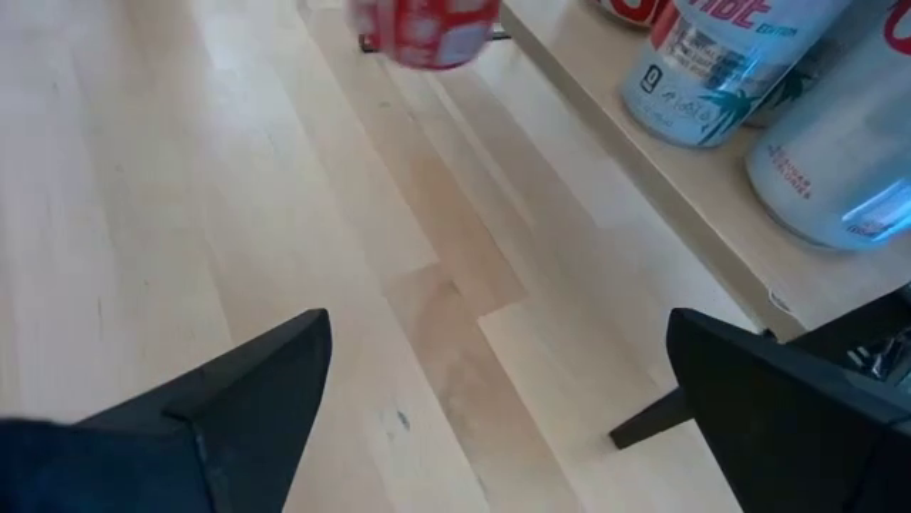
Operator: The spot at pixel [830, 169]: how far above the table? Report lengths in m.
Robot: 0.176 m
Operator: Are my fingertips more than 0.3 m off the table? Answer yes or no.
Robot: no
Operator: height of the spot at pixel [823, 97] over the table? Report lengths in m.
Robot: 0.189 m
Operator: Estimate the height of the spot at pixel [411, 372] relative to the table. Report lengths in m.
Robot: 0.000 m
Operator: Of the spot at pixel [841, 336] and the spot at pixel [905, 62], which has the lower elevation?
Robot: the spot at pixel [841, 336]
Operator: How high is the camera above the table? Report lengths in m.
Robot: 0.262 m
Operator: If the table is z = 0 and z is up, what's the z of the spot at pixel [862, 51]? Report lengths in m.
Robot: 0.206 m
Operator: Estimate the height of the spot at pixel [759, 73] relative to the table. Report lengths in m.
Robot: 0.185 m
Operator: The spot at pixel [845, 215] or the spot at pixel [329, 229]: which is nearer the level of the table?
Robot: the spot at pixel [329, 229]
